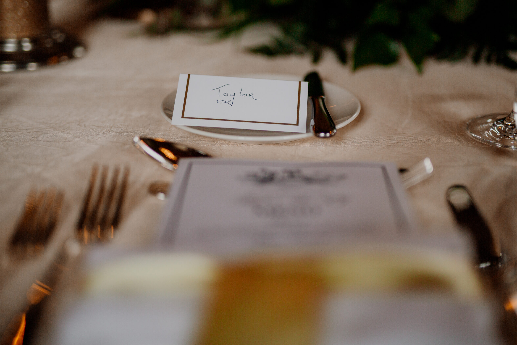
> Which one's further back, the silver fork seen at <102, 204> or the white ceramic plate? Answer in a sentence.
For the silver fork seen at <102, 204> versus the white ceramic plate, the deeper object is the white ceramic plate.
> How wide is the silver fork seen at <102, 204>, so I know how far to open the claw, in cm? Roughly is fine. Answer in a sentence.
The true width of the silver fork seen at <102, 204> is 2 cm.
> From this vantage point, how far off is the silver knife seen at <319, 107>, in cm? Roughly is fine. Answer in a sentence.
The distance between the lens and the silver knife seen at <319, 107> is 31 cm.
